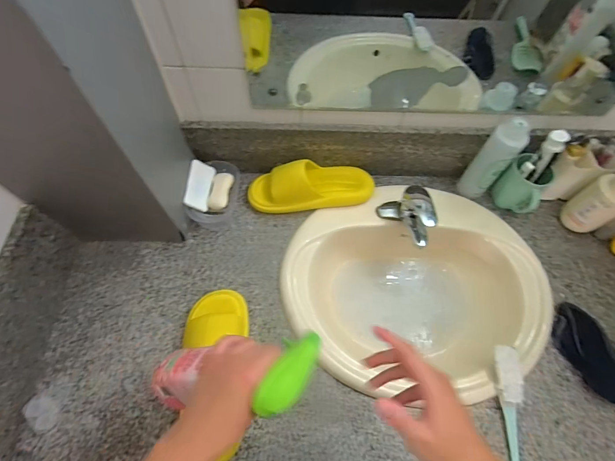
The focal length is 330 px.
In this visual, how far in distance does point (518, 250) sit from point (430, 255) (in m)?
0.179

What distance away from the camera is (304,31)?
1.042m

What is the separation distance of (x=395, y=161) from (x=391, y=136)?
8.3 centimetres

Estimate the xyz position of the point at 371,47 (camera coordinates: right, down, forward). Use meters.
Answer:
(0.193, -0.556, 1.011)

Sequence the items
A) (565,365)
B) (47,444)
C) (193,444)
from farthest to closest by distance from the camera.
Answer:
1. (565,365)
2. (47,444)
3. (193,444)

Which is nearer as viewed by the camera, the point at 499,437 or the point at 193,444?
the point at 193,444

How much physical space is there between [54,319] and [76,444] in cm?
21.8

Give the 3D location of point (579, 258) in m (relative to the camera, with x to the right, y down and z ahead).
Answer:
(0.587, 0.060, 0.717)

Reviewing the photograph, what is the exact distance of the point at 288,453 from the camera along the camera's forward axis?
0.539 meters

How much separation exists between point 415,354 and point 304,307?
0.323 m

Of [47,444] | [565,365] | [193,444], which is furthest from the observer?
[565,365]

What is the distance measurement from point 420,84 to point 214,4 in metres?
0.355

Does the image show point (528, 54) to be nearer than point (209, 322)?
No

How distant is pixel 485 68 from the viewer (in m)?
0.922

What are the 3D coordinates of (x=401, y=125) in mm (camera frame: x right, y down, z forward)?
(189, -211, 664)

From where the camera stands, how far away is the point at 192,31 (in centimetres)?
50.5

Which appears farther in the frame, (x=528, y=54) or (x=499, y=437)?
(x=528, y=54)

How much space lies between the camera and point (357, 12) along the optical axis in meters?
1.102

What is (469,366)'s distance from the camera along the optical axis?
2.357 ft

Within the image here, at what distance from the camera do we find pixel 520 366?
601 mm

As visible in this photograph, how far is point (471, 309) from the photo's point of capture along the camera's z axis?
74.4cm

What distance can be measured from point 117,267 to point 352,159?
0.546m

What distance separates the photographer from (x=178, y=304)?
64.3cm
